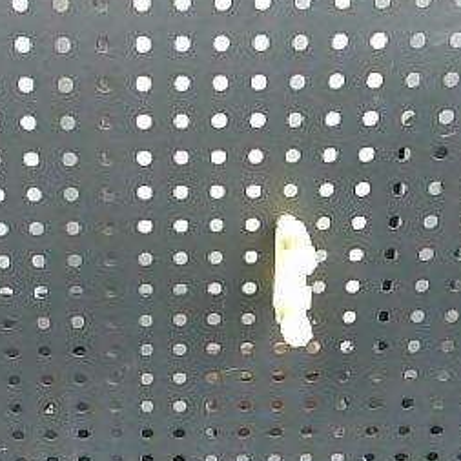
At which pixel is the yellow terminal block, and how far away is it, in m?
(292, 294), 0.367 m
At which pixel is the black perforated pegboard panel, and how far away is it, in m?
(4, 288), 0.404 m
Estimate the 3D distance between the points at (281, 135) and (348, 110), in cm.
2.9
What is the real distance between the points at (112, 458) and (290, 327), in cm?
12.8
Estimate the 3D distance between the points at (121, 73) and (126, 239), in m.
0.073
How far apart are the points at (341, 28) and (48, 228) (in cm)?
14.8
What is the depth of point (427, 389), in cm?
43.4
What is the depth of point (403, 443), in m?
0.447
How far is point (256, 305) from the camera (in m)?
0.413
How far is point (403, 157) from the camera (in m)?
0.383
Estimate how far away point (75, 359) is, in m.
0.425
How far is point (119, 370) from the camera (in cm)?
42.8
